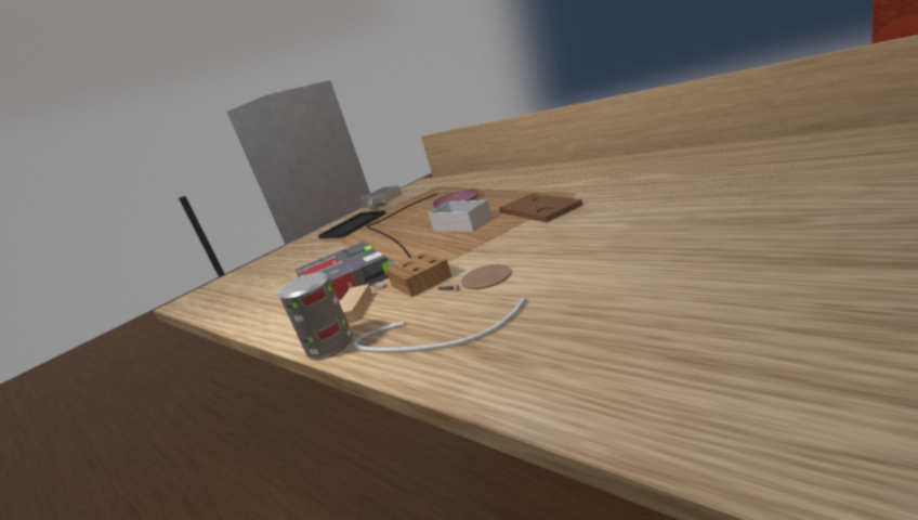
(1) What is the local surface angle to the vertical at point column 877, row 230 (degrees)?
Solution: Roughly 90°
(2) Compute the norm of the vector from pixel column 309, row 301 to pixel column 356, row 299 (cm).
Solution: Roughly 15.4 centimetres
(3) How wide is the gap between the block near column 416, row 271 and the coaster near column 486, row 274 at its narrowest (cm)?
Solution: Roughly 2.9 centimetres
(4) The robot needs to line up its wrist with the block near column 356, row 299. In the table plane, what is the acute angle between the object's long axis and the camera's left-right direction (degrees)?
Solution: Roughly 83°
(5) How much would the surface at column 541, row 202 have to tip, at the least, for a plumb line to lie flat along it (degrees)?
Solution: Roughly 90°
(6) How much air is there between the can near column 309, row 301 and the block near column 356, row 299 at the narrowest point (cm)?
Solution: Roughly 2.7 centimetres
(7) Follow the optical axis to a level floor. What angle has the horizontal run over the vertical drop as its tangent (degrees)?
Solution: Roughly 69°
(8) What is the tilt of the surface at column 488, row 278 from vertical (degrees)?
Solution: Roughly 89°
